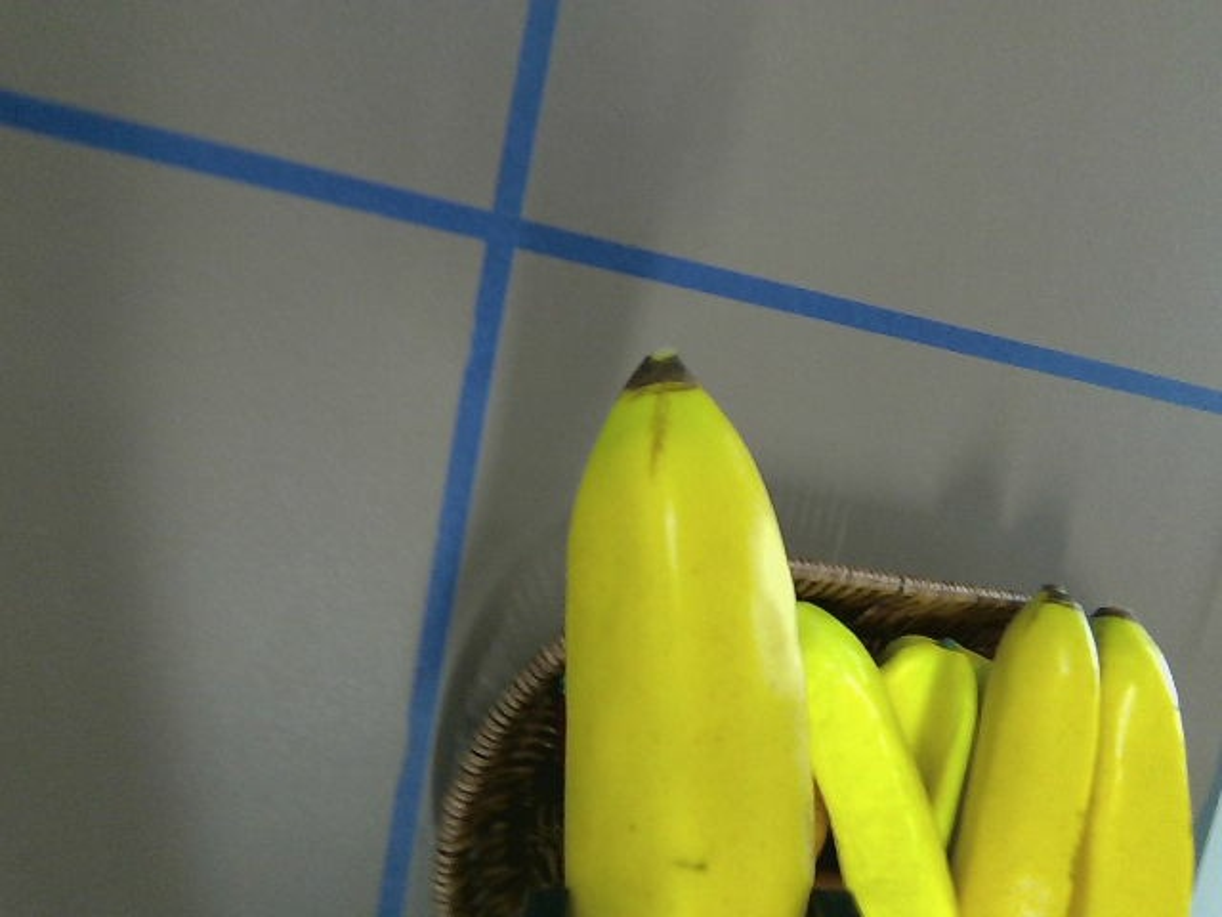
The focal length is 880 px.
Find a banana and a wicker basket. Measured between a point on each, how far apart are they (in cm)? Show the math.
Banana: at (690, 793), depth ≈ 12.6 cm
Wicker basket: at (503, 807), depth ≈ 32.7 cm
Difference in the image plane ≈ 9.7 cm
Depth difference = 32.7 - 12.6 = 20.1 cm
Total distance = sqrt(difference in the image plane^2 + depth difference^2) = sqrt(9.7^2 + 20.1^2) = 22.3 cm
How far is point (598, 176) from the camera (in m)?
0.31
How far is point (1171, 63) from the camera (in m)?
0.36
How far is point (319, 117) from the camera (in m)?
0.28
